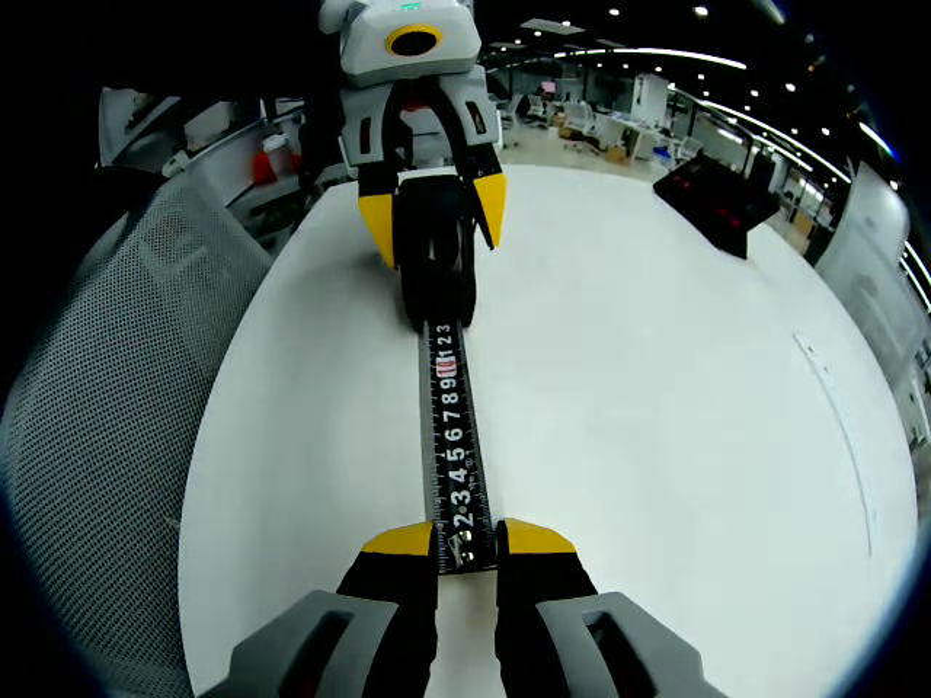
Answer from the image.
Q1. distance from camera to the black tape measure?
A1. approximately 12.4 cm

Q2. Can I get the width of the black tape measure?
A2. approximately 2.2 cm

